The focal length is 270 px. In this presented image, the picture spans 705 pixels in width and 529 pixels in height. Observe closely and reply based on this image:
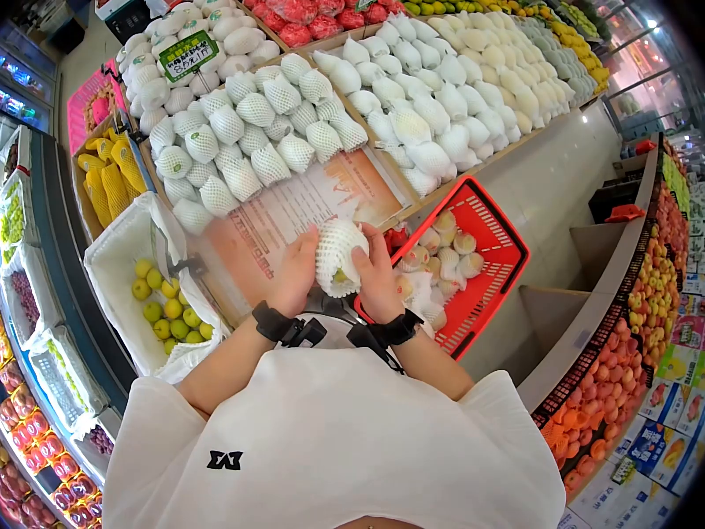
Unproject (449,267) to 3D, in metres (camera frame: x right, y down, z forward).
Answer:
(0.311, 0.008, 0.832)

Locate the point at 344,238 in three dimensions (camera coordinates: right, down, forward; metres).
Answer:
(-0.010, -0.034, 0.345)

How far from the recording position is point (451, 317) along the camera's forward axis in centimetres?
78.3

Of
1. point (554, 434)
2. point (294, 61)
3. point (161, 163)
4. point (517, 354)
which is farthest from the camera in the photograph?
point (517, 354)

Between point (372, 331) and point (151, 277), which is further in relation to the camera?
point (151, 277)

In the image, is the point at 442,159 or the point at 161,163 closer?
the point at 161,163

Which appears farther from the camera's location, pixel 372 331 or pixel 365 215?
pixel 365 215

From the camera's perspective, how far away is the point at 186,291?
52.7cm

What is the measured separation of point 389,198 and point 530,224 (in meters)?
1.602

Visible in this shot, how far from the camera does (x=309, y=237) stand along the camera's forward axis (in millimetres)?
347

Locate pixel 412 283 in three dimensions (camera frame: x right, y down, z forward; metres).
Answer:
(0.173, 0.055, 0.762)

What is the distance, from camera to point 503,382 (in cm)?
29.7

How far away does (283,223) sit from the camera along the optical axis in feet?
2.205

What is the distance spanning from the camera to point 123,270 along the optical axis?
0.568 metres

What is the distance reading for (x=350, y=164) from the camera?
2.318ft

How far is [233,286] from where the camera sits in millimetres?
635

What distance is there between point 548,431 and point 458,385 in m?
0.830

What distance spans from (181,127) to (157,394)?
625 millimetres

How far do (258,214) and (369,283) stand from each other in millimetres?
449

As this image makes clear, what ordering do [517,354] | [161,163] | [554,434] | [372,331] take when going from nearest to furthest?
[372,331] < [161,163] < [554,434] < [517,354]

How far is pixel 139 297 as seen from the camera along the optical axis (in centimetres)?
64.3

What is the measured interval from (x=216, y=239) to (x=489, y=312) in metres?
0.761

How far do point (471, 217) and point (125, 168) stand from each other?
106.3 centimetres
